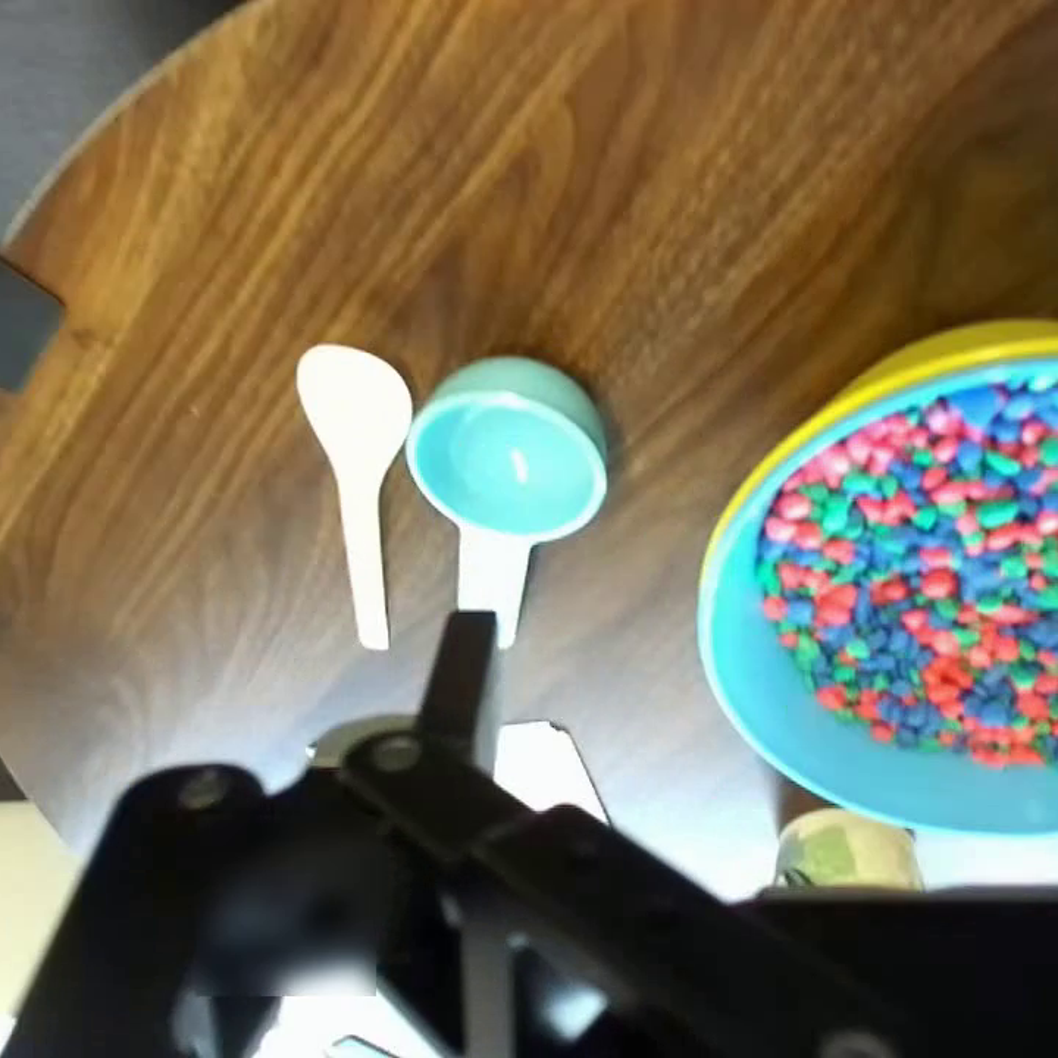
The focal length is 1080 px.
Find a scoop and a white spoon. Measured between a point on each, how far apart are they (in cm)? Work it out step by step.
Scoop: pixel (507, 450), depth ≈ 34.5 cm
White spoon: pixel (357, 398), depth ≈ 35.0 cm
Difference in the image plane ≈ 5.2 cm
Depth difference = 35.0 - 34.5 = 0.5 cm
Distance = √(difference in the image plane² + depth difference²) = √(5.2² + 0.5²) = 5.2 cm
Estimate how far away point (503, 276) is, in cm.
32.4
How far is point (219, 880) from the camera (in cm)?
9.4
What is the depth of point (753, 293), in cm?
31.5
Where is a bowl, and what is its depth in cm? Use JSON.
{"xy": [932, 791], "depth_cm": 34.8}
